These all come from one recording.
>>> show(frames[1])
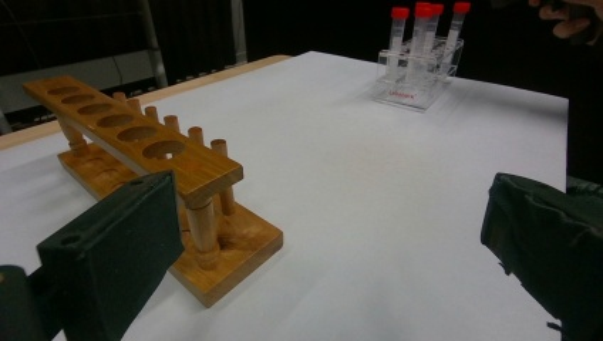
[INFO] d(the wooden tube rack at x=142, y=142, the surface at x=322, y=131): 23.9 centimetres
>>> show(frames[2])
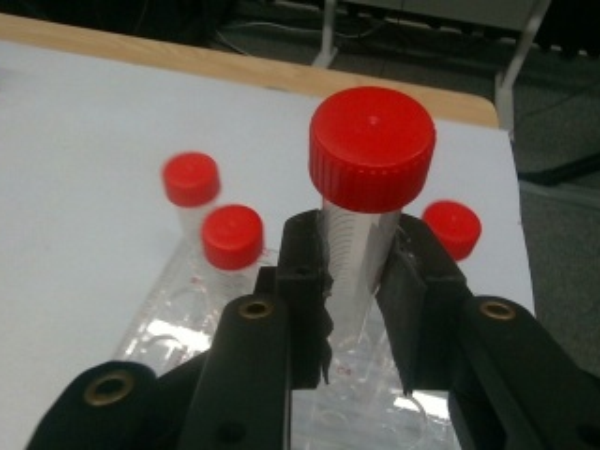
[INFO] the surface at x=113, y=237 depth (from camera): 29.3 centimetres
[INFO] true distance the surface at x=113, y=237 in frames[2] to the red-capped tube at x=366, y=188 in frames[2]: 27.8 centimetres
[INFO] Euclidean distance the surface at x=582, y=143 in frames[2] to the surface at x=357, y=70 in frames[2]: 88.9 centimetres
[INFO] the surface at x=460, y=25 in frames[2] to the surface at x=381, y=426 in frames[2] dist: 213.9 centimetres
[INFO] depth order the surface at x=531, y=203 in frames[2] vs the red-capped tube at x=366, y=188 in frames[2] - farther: The surface at x=531, y=203 in frames[2]
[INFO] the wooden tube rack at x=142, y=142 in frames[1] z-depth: 17.7 centimetres
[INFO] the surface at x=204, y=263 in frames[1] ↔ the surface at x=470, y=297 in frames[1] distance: 16.5 centimetres
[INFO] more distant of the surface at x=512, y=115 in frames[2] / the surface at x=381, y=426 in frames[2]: The surface at x=512, y=115 in frames[2]
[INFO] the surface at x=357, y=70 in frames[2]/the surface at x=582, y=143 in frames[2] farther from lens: The surface at x=357, y=70 in frames[2]
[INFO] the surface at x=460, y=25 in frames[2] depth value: 188.9 centimetres
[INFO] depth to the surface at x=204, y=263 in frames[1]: 18.6 centimetres
